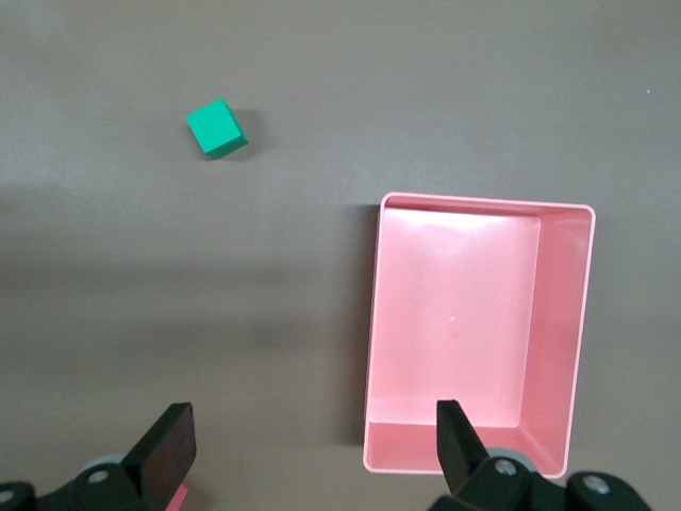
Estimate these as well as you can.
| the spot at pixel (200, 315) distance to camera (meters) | 0.548 |
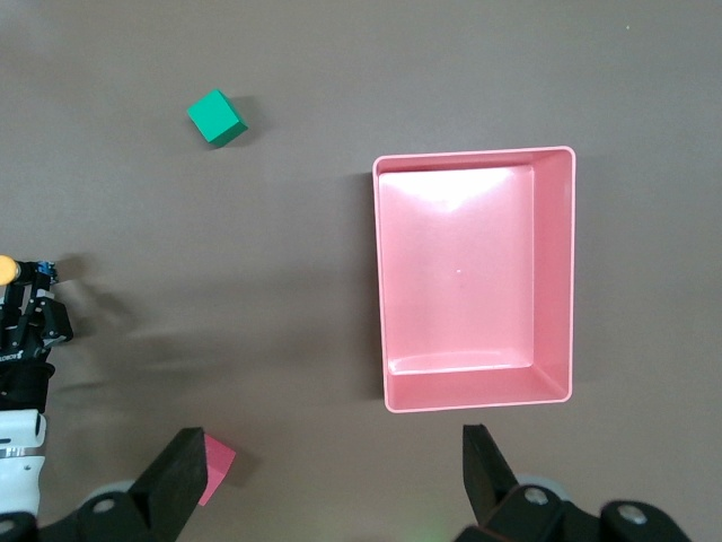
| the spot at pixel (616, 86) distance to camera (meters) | 0.590 |
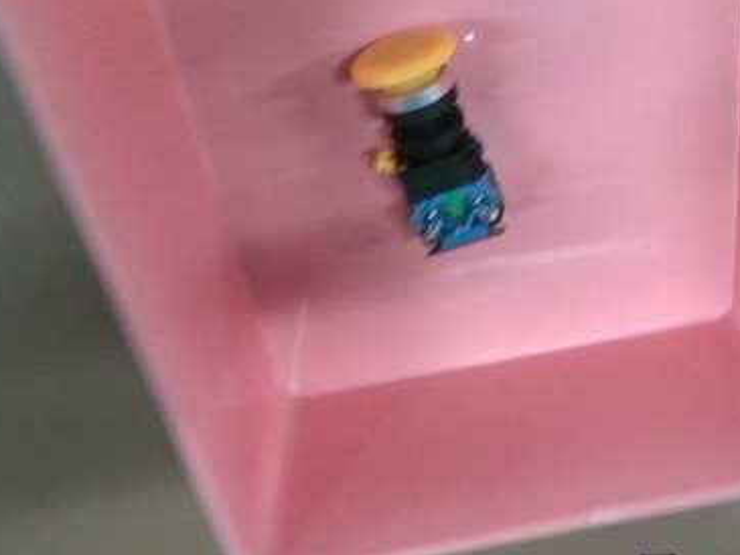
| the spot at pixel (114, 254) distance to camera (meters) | 0.239 |
